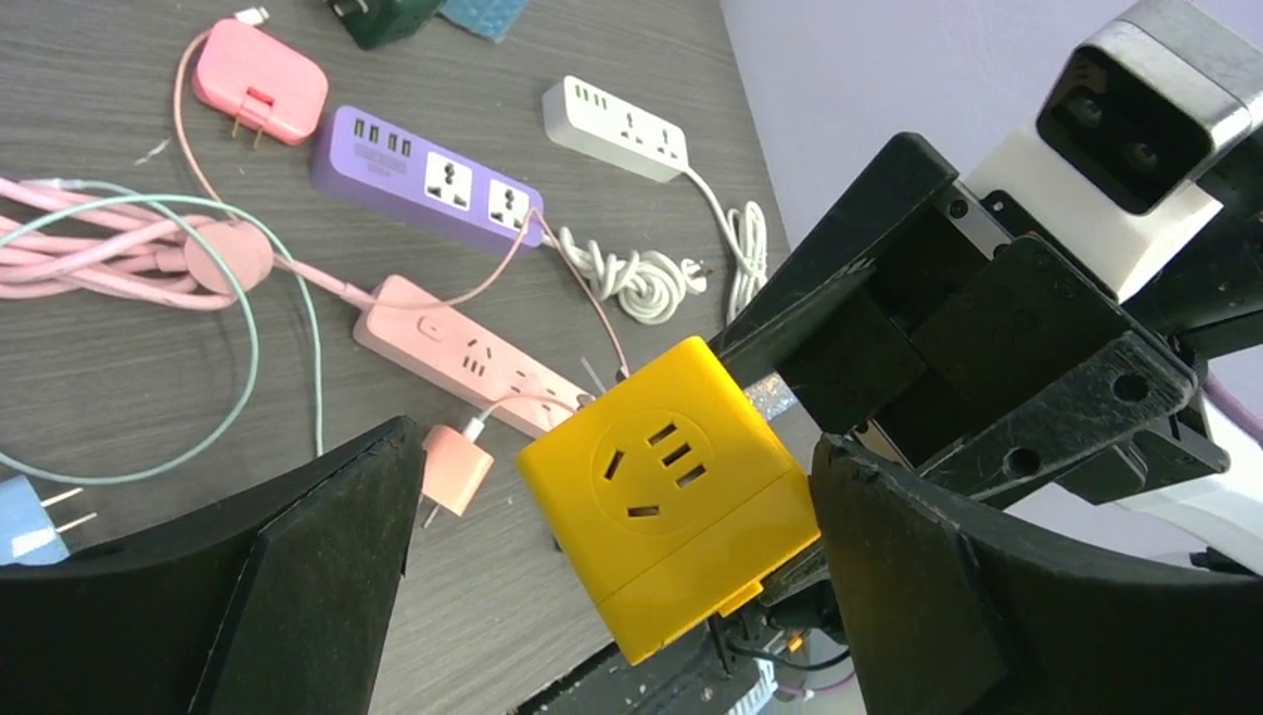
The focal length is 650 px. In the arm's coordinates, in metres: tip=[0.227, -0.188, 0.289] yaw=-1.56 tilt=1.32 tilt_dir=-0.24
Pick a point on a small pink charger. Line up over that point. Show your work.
Small pink charger: pixel (455, 469)
Where the gripper would land: (576, 448)
Gap right in the image ~ 0.098 m (measured parallel to the ground, though from here the point appears left of the landing spot)
Gap up in the image ~ 0.038 m (measured parallel to the ground, though from here the point appears below the landing spot)
Image right, in the arm's axes = (cos(yaw), sin(yaw)) = (cos(-1.56), sin(-1.56)) = (0.011, -1.000)
Image up, in the arm's axes = (-sin(yaw), cos(yaw)) = (1.000, 0.011)
Move = gap right * image right + gap up * image up = 0.098 * (0.011, -1.000) + 0.038 * (1.000, 0.011) = (0.039, -0.098) m
New position = tip + move = (0.227, -0.188) + (0.039, -0.098) = (0.266, -0.286) m
Distance to move = sqrt(0.039**2 + (-0.098)**2) = 0.105 m
Lined up before the move (within 0.02 m)? 0.105 >= 0.02, so no
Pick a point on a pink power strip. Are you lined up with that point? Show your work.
Pink power strip: pixel (462, 350)
Where the gripper would land: (576, 448)
Gap right in the image ~ 0.096 m (measured parallel to the ground, though from here the point appears left of the landing spot)
Gap up in the image ~ 0.116 m
Image right, in the arm's axes = (cos(yaw), sin(yaw)) = (cos(-1.56), sin(-1.56)) = (0.011, -1.000)
Image up, in the arm's axes = (-sin(yaw), cos(yaw)) = (1.000, 0.011)
Move = gap right * image right + gap up * image up = 0.096 * (0.011, -1.000) + 0.116 * (1.000, 0.011) = (0.117, -0.095) m
New position = tip + move = (0.227, -0.188) + (0.117, -0.095) = (0.344, -0.283) m
Distance to move = sqrt(0.117**2 + (-0.095)**2) = 0.151 m
Lined up (within 0.02 m)? 0.151 >= 0.02, so no
